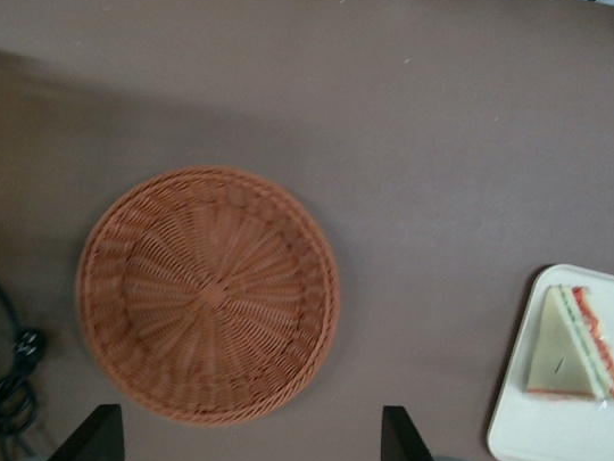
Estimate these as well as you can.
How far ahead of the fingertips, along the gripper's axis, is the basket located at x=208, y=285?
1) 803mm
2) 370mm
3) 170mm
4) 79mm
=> 2) 370mm
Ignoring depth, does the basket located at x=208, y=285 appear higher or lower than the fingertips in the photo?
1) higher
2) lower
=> 1) higher
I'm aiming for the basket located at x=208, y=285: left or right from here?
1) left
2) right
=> 1) left
